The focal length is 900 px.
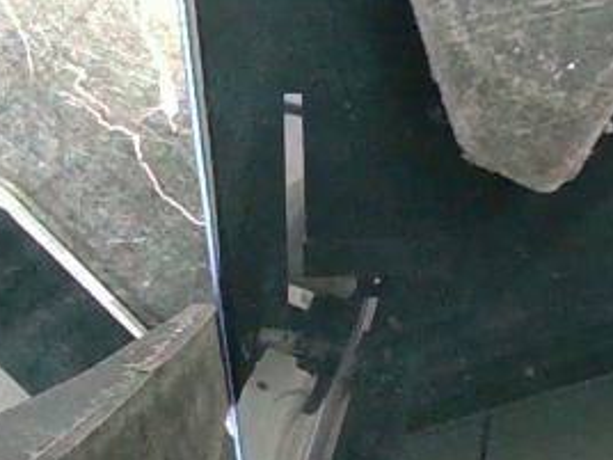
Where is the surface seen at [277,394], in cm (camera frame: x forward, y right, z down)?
(14.5, -0.4, 2.6)

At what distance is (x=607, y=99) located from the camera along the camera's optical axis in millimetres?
92

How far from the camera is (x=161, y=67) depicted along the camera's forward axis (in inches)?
10.13

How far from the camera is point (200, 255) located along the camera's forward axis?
0.269m

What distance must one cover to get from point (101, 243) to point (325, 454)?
0.138 meters

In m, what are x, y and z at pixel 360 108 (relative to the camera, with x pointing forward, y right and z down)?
(0.118, 0.007, -0.016)

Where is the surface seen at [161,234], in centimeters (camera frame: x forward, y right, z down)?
(26.8, -4.1, 0.1)

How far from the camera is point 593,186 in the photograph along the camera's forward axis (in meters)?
0.119

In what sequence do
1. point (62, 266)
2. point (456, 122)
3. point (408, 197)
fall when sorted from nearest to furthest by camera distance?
1. point (456, 122)
2. point (408, 197)
3. point (62, 266)

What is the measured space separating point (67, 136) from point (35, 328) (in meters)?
0.055

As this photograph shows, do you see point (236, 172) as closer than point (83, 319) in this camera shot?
Yes

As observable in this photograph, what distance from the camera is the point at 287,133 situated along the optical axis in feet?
0.401

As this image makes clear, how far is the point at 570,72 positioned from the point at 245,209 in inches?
2.13

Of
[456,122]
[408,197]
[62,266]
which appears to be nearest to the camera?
[456,122]

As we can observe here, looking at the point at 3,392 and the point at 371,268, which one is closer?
the point at 371,268

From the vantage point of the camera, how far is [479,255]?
0.417 feet

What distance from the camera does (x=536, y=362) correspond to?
135 millimetres

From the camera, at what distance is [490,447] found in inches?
5.69

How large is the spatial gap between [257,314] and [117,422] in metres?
0.039

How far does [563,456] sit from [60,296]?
16.4cm

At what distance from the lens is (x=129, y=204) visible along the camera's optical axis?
0.873ft

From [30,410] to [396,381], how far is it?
57 mm

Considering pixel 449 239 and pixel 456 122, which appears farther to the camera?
pixel 449 239
